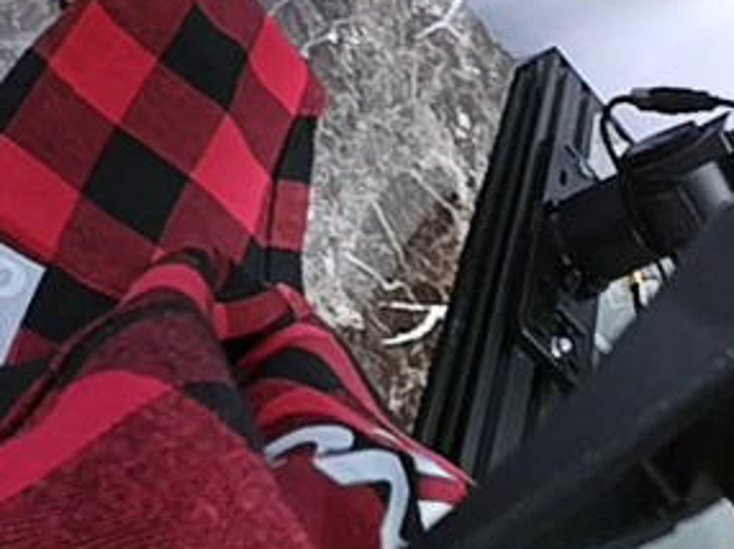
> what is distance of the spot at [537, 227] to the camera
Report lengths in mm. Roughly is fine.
541 millimetres
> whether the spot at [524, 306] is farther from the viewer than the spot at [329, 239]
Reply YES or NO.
YES
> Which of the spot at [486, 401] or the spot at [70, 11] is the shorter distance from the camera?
The spot at [70, 11]
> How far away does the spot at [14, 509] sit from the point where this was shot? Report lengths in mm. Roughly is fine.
86 millimetres
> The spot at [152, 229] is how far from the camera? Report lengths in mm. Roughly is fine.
344 millimetres
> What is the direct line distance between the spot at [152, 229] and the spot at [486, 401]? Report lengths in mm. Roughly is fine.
202 millimetres
